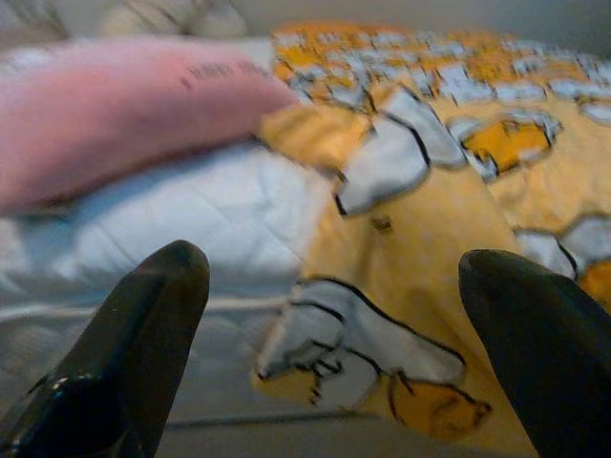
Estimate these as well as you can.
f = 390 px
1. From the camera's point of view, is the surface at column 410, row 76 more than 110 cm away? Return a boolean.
False
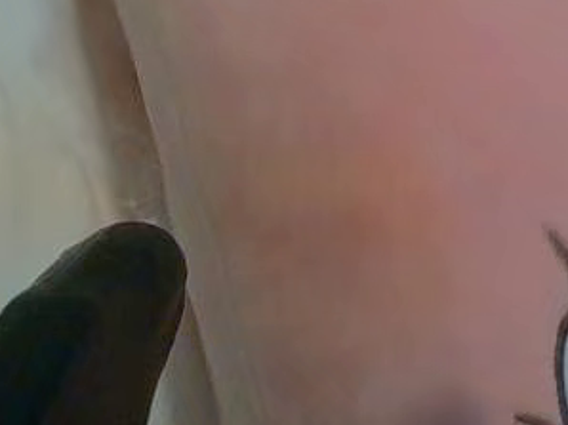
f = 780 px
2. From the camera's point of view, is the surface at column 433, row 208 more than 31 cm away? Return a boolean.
False
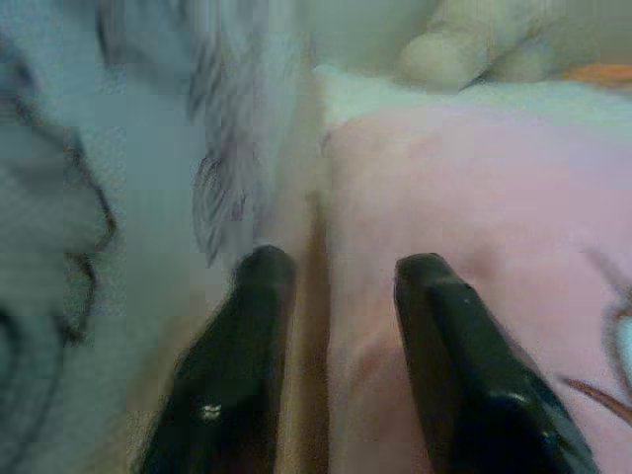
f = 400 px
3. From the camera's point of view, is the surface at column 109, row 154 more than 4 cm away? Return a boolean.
True
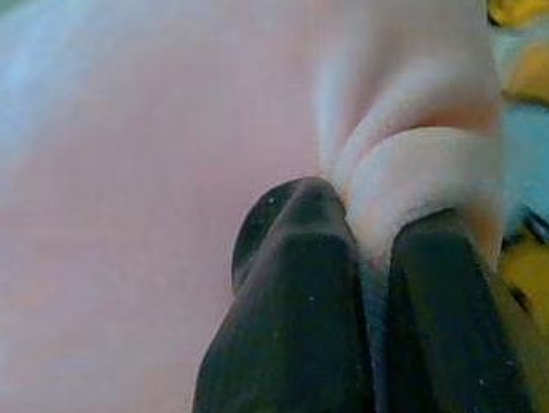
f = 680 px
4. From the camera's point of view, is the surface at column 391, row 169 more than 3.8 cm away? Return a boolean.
True
